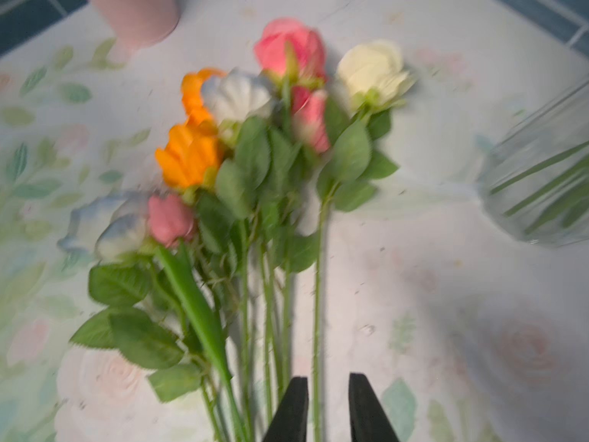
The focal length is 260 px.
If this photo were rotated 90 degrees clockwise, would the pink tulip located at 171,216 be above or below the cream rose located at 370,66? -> above
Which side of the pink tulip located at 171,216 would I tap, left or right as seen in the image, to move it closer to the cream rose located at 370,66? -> left
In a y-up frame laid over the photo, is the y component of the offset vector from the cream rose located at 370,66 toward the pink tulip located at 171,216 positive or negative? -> negative
